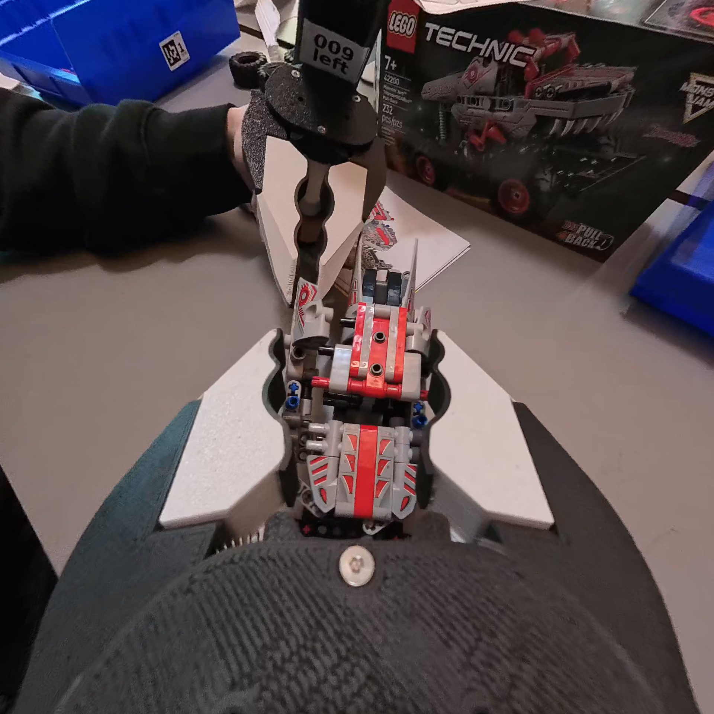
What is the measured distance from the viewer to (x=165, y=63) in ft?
1.37

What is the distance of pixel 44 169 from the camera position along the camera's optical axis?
0.24 meters

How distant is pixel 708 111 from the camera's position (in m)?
0.18

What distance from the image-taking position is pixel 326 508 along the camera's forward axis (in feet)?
0.41

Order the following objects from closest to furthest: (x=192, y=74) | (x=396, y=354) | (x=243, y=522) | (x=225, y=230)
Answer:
(x=243, y=522), (x=396, y=354), (x=225, y=230), (x=192, y=74)

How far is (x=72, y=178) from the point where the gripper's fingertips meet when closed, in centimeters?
28.1

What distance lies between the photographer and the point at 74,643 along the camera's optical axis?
4.4 centimetres

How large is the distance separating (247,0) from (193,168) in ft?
2.02

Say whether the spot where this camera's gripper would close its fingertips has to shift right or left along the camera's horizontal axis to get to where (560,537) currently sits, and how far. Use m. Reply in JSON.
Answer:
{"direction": "right", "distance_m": 0.039}

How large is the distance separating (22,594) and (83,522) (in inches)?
2.81

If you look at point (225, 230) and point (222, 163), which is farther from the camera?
point (225, 230)

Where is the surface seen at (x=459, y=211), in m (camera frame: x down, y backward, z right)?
(-0.152, -0.314, 0.107)

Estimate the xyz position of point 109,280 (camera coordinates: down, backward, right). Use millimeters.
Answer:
(-71, -280, -232)

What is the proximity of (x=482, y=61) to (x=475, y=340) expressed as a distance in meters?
0.21

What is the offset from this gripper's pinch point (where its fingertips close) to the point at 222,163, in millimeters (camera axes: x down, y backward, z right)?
(-144, -92, -110)

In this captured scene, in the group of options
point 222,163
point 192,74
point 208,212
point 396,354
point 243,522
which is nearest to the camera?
point 243,522

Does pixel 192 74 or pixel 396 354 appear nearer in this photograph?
pixel 396 354

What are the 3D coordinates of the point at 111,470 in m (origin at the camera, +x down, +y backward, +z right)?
(0.077, -0.202, -0.166)

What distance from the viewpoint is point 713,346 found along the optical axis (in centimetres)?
23.6

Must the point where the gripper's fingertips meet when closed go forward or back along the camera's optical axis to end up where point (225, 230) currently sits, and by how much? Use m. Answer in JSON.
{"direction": "forward", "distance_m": 0.156}

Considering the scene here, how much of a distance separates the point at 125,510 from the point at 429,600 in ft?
0.20

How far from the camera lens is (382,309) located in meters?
0.15

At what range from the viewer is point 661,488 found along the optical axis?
0.19 metres

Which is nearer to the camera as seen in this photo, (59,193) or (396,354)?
(396,354)

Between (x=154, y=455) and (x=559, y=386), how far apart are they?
0.824ft

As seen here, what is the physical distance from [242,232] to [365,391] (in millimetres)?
257

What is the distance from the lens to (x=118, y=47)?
0.37 metres
